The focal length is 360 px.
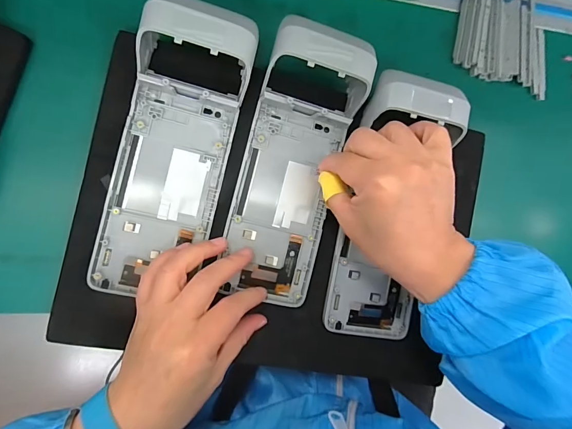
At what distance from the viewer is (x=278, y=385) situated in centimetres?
36.8

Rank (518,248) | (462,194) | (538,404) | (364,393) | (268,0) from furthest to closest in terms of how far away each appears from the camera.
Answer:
1. (364,393)
2. (462,194)
3. (268,0)
4. (518,248)
5. (538,404)

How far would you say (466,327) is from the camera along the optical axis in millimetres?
230

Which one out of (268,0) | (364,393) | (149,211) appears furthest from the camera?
(364,393)

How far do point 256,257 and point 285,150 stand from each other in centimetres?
9.3

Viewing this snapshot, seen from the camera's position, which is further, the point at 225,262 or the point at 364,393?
the point at 364,393

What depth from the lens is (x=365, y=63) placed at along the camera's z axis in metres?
0.266

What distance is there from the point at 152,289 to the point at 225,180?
9.9 cm

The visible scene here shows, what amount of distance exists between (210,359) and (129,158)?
160 millimetres

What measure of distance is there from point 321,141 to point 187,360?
196 mm

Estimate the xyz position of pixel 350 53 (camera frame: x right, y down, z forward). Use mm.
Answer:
(47, -120, 258)

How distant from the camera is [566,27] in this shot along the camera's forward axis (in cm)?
38.6

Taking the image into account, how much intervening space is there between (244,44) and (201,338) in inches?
8.05

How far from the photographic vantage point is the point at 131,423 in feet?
0.777

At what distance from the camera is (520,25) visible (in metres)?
0.354

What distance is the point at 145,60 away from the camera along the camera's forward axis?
0.873ft

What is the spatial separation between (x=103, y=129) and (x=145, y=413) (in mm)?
208

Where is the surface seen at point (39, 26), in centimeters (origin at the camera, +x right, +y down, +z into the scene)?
(-19.3, -14.7, 26.8)

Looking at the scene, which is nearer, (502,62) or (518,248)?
(518,248)

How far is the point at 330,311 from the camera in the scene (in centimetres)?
31.1

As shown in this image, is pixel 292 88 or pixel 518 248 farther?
pixel 292 88

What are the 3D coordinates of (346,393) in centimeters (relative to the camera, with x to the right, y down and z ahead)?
(6.5, 19.2, 39.3)

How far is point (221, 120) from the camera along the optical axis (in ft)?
0.939
